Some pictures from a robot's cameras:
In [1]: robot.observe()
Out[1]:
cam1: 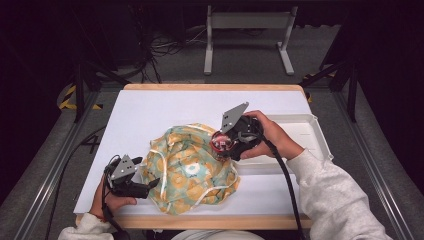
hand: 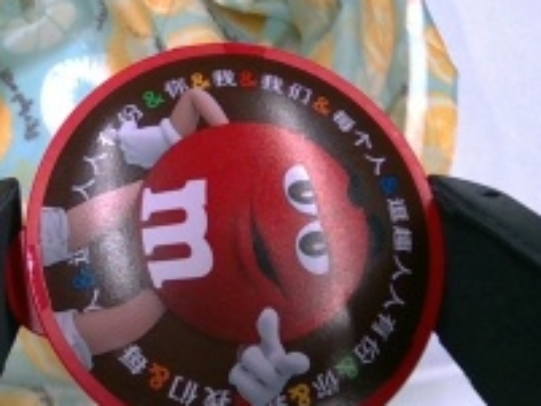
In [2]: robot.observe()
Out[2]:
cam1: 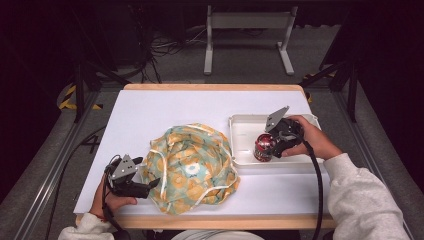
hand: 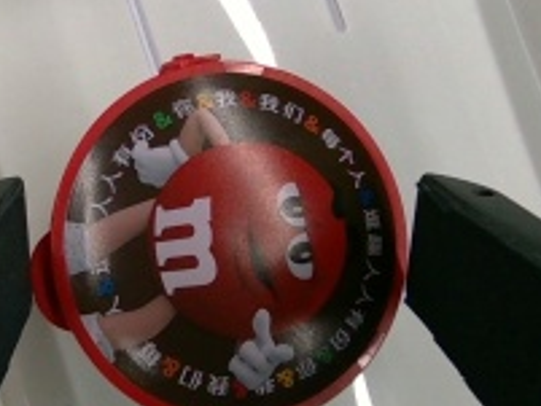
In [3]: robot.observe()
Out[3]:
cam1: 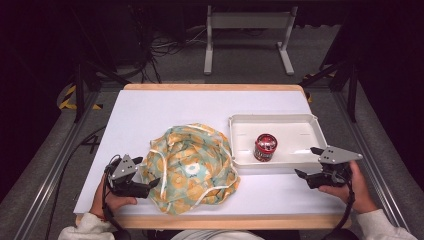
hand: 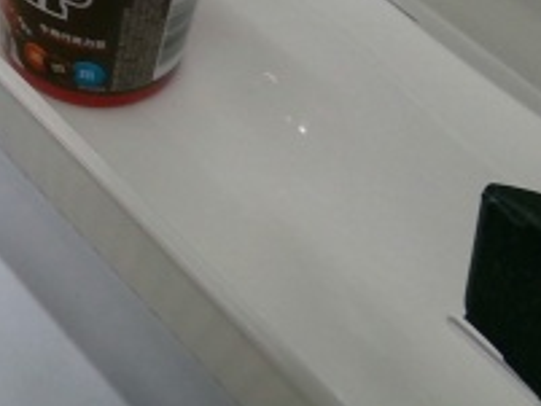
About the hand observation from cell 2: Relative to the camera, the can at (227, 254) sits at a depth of 9.2 cm.
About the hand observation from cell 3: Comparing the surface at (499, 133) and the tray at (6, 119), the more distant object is the surface at (499, 133).
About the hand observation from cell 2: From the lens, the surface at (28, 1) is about 16.4 cm away.
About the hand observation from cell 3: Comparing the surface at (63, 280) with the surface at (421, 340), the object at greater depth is the surface at (421, 340).
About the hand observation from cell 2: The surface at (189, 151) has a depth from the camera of 8.2 cm.
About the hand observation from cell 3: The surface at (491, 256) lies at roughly 9.7 cm from the camera.
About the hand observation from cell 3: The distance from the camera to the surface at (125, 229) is 14.2 cm.
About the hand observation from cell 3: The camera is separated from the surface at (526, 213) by 9.1 cm.
